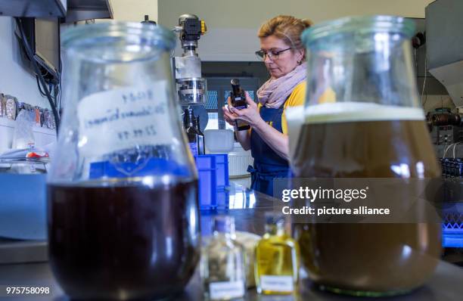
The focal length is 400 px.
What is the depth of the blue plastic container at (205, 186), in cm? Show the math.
Opposite edges: (204, 154), (210, 210)
Actual span ≈ 14.7 cm
Span in the image = √((210 - 204)² + (210 - 154)²) = 56 px
Distance from the camera = focal length × actual span / span in the image = 400 × 14.7 / 56 = 105.0 cm
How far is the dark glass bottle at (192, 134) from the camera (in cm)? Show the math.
Opposite edges: (190, 108), (192, 155)
Actual span ≈ 17.8 cm
Span in the image = √((192 - 190)² + (155 - 108)²) = 47 px
Distance from the camera = focal length × actual span / span in the image = 400 × 17.8 / 47 = 151.5 cm
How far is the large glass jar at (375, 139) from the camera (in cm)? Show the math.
Opposite edges: (360, 17), (367, 296)
Actual span ≈ 23.5 cm
Span in the image = √((367 - 360)² + (296 - 17)²) = 279 px
Distance from the camera = focal length × actual span / span in the image = 400 × 23.5 / 279 = 33.7 cm
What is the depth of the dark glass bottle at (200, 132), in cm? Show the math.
Opposite edges: (198, 115), (201, 154)
Actual span ≈ 15.9 cm
Span in the image = √((201 - 198)² + (154 - 115)²) = 39 px
Distance from the camera = focal length × actual span / span in the image = 400 × 15.9 / 39 = 163.1 cm
